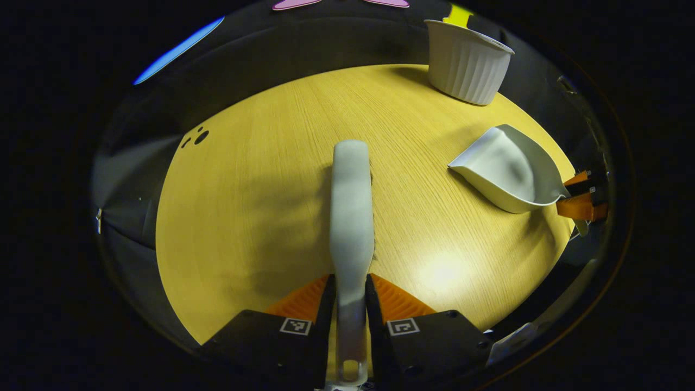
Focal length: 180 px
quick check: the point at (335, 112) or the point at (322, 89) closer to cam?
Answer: The point at (335, 112)
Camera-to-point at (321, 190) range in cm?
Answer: 20.2 centimeters
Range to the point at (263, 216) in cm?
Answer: 19.5 centimeters
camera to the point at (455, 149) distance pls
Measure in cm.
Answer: 20.9 centimeters
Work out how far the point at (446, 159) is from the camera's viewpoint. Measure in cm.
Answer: 20.2 centimeters
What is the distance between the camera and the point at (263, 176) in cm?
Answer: 22.1 centimeters
